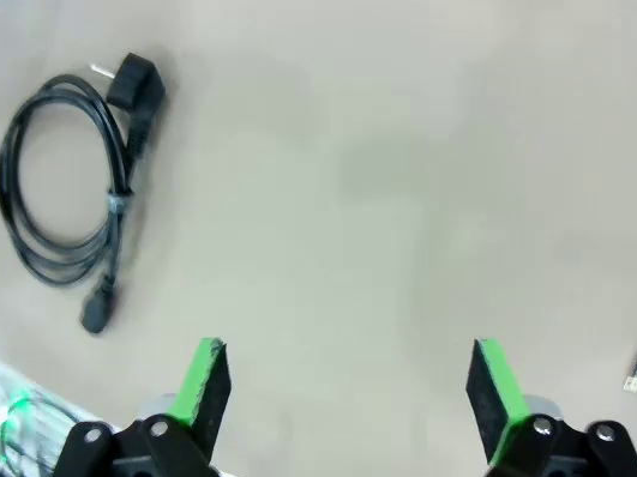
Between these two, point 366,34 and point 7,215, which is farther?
point 7,215

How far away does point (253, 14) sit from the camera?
0.26 m

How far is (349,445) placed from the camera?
1.014ft

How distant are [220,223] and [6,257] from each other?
22.1cm

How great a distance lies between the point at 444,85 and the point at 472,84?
1.8cm

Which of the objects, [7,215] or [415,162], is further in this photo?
[7,215]

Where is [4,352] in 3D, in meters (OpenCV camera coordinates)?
(-0.318, 0.114, 0.345)

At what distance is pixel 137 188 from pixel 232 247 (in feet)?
0.27

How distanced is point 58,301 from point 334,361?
237 mm

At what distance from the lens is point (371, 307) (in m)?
0.29

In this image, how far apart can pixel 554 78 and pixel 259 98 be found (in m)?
0.20

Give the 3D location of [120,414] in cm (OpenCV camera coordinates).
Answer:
(-17.6, 15.4, 33.4)

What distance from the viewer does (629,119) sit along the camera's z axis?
0.24 m

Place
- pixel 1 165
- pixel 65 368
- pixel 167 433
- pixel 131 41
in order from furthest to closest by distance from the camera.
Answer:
pixel 65 368
pixel 1 165
pixel 131 41
pixel 167 433

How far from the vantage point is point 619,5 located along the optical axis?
0.22m

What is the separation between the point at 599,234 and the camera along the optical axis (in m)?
0.26

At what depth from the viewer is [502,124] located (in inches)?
9.93

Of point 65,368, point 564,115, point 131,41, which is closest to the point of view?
point 564,115

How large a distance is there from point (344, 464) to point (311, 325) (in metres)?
0.12

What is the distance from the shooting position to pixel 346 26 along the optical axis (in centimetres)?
25.3

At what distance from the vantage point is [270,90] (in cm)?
26.7

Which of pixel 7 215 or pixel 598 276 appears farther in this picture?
pixel 7 215

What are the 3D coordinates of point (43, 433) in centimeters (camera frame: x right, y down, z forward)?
(-44.0, 30.7, 54.2)
